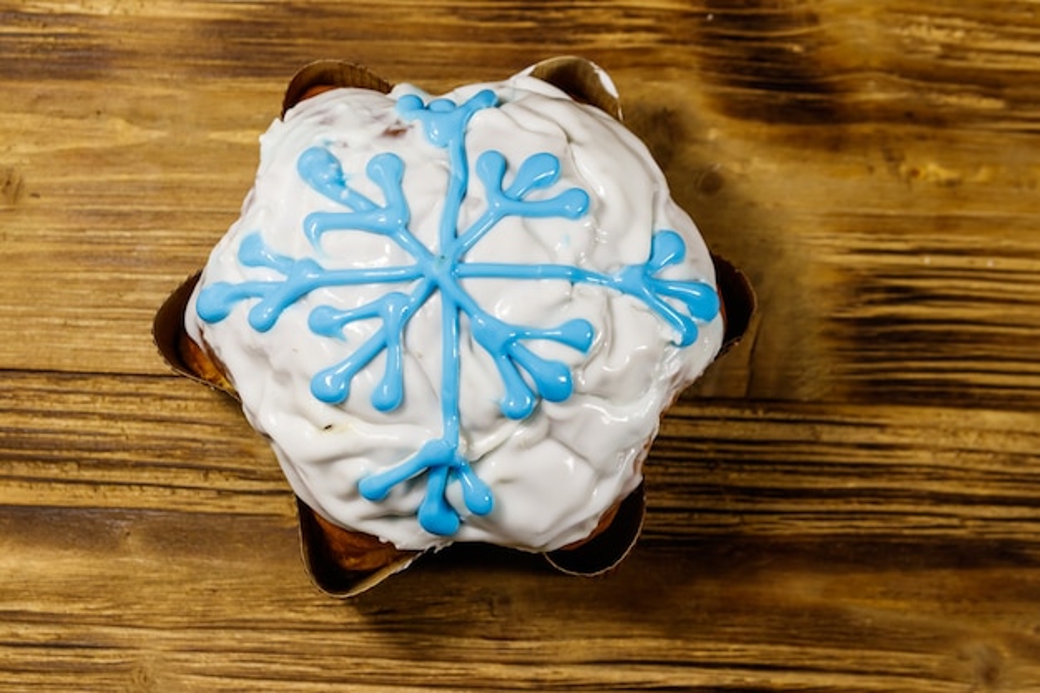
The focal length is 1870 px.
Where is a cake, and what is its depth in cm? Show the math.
Position in the image: (456, 318)
Endpoints: (211, 258), (700, 373)
Size in pixels = √((700 − 211)² + (373 − 258)²) = 502 px
Actual size ≈ 13.5 cm
Distance from the camera = focal length × actual size ÷ size in pixels = 1870 × 13.5 ÷ 502 = 50.3 cm
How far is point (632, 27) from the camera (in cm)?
63.8
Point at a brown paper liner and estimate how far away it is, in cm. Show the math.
Position in the image: (363, 550)
Endpoints: (363, 590), (532, 67)
Size in pixels = √((532 − 363)² + (590 − 67)²) = 550 px
Actual size ≈ 16.5 cm
Distance from the camera = focal length × actual size ÷ size in pixels = 1870 × 16.5 ÷ 550 = 56.1 cm
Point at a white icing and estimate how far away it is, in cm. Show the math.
Position in the image: (500, 449)
Endpoints: (211, 255), (695, 374)
Size in pixels = √((695 − 211)² + (374 − 255)²) = 498 px
Actual size ≈ 13.5 cm
Distance from the camera = focal length × actual size ÷ size in pixels = 1870 × 13.5 ÷ 498 = 50.7 cm
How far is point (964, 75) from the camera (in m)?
0.649
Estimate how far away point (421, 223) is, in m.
0.499
